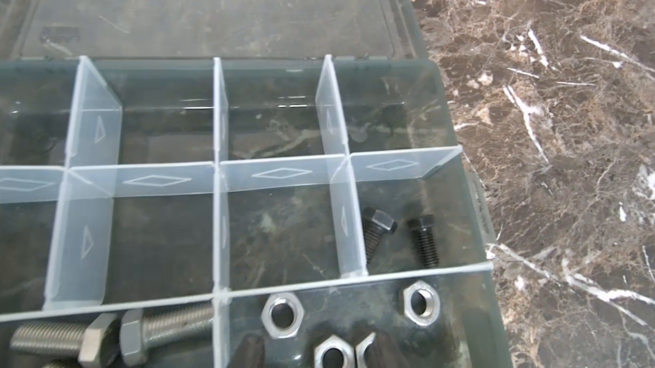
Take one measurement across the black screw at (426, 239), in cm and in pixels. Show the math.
True span ≈ 3.4 cm
Edge pixels: (419, 217), (436, 266)
Span in the image = √((436 − 419)² + (266 − 217)²) = 52 px
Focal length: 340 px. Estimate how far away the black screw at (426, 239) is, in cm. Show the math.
Depth = focal length × true span / span in the image = 340 × 3.4 / 52 = 22.2 cm
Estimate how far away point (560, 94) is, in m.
0.302
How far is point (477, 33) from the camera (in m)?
0.313
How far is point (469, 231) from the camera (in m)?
0.202
